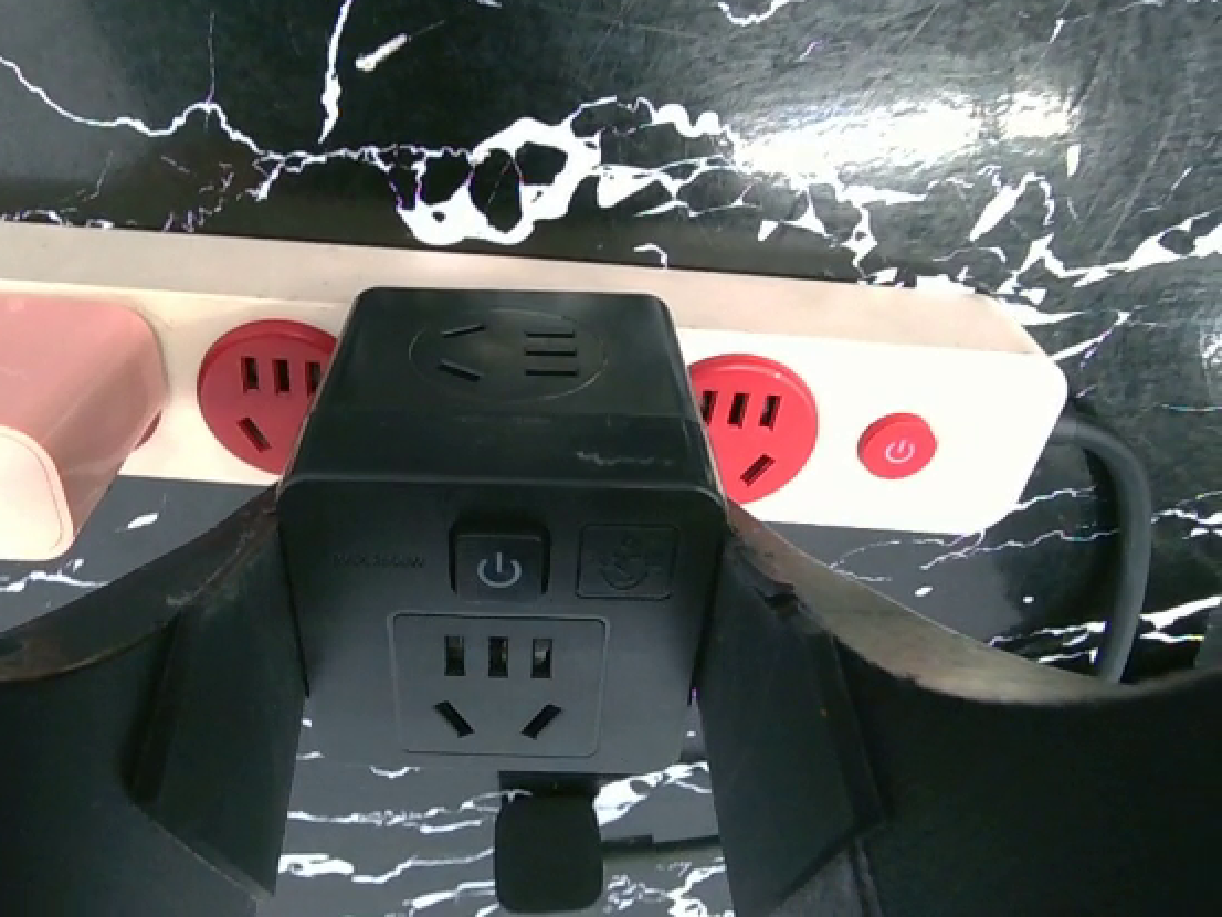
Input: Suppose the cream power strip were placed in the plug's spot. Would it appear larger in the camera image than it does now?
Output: Yes
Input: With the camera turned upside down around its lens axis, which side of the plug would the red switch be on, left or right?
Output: Left
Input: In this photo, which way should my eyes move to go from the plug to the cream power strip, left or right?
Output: Right
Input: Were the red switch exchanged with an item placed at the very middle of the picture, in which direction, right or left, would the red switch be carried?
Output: Left
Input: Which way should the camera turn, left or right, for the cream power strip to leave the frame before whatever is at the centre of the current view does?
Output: Left
